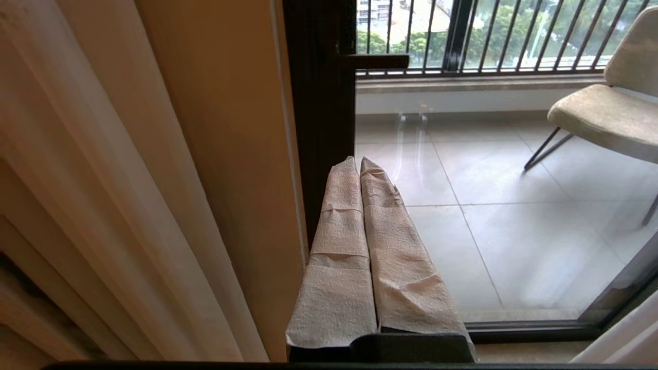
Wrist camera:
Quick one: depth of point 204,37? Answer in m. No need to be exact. 0.38 m
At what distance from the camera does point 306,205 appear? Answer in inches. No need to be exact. 25 in
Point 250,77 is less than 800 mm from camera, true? Yes
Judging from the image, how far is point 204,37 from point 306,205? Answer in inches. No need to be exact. 14 in
